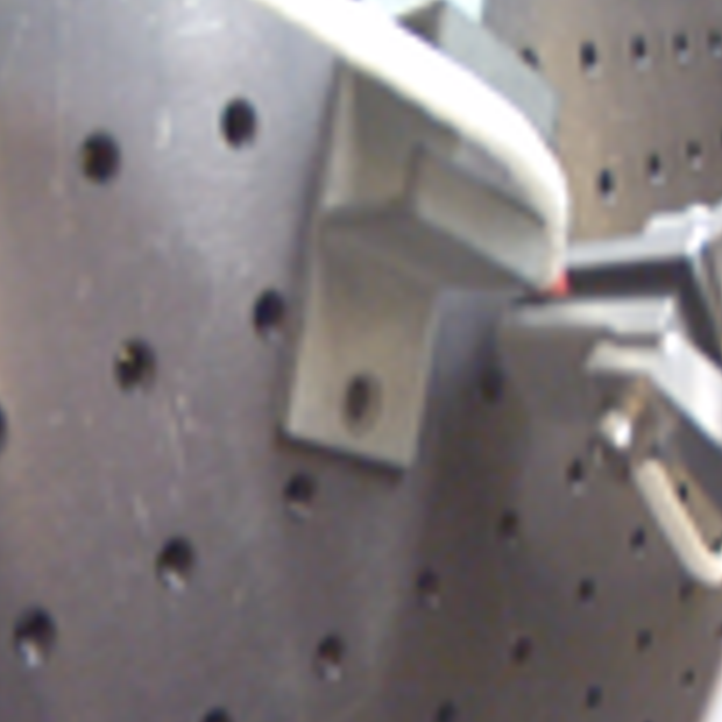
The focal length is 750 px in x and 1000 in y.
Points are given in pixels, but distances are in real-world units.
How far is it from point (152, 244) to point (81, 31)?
2.7 centimetres

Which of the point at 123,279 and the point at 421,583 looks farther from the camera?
the point at 421,583

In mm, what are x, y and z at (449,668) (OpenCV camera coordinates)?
(18, 49, 150)

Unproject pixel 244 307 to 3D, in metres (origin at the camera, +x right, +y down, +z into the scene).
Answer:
(-0.019, -0.006, 0.120)

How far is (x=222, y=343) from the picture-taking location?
0.386ft

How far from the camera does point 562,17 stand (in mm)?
166

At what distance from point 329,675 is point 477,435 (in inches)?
1.90

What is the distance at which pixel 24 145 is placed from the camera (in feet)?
0.319

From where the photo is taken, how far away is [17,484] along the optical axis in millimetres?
99

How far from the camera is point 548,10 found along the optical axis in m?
0.163

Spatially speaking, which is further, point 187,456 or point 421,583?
point 421,583

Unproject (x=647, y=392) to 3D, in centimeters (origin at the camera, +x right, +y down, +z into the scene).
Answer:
(4.1, 0.4, 10.0)

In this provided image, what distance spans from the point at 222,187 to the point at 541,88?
0.055m

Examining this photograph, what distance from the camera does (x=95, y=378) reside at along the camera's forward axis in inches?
4.14

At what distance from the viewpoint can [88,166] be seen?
0.115m

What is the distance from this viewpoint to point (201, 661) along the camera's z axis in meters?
0.117

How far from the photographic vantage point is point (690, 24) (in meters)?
0.204

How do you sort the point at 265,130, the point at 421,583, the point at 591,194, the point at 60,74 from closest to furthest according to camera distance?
the point at 60,74 → the point at 265,130 → the point at 421,583 → the point at 591,194

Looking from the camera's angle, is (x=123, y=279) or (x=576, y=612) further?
(x=576, y=612)

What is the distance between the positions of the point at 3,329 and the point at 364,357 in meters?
0.061

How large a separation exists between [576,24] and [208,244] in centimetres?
10.5

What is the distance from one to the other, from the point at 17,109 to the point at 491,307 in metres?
0.098

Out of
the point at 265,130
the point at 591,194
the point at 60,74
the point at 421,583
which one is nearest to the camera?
the point at 60,74
